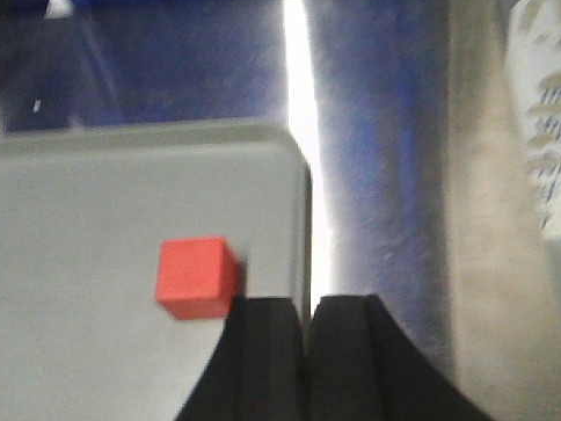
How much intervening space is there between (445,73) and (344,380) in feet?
1.090

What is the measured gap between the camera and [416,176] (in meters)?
0.348

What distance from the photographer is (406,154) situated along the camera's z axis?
0.357m

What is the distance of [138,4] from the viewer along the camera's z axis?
0.501 metres

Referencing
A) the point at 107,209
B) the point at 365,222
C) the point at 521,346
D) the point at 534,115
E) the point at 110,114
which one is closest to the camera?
the point at 521,346

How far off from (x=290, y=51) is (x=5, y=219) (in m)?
0.228

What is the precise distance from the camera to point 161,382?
0.313 meters

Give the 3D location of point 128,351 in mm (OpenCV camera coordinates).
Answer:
(-83, 77, 326)

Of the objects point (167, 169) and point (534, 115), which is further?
point (534, 115)

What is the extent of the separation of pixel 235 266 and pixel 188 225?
4.7 cm

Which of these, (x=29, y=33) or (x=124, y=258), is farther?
(x=29, y=33)

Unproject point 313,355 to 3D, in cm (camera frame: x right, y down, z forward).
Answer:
(0.6, 2.4, 9.8)

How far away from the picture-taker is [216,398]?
0.286 feet

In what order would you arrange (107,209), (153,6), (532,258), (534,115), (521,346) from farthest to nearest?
(534,115) → (153,6) → (107,209) → (532,258) → (521,346)

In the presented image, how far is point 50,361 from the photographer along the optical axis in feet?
1.087

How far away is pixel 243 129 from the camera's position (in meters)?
0.372

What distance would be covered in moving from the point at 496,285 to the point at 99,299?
224 millimetres

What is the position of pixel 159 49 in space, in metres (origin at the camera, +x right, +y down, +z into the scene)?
(-0.096, -0.129, 0.457)

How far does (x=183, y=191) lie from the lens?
0.371m

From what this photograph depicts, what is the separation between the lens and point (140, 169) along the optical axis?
38.7cm

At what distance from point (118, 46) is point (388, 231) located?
0.910 feet

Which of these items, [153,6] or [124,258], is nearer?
[124,258]

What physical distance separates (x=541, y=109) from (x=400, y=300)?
0.630 meters
